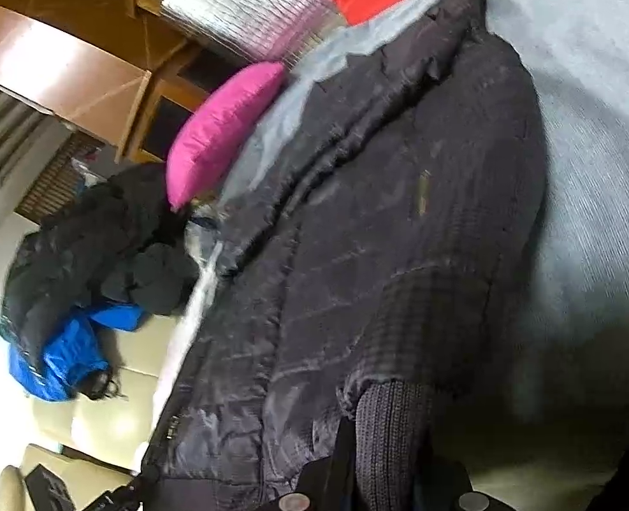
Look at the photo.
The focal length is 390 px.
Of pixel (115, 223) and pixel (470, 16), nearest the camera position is pixel (470, 16).
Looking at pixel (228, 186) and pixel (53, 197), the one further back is pixel (53, 197).
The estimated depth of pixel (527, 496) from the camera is 4.5 in.
